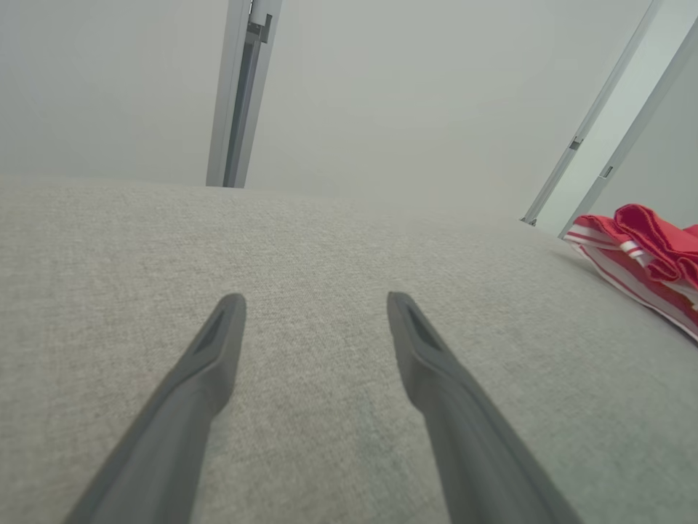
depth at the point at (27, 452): 8 centimeters
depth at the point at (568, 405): 17 centimeters
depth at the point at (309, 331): 15 centimeters
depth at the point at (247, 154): 57 centimeters
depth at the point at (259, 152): 58 centimeters
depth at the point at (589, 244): 36 centimeters
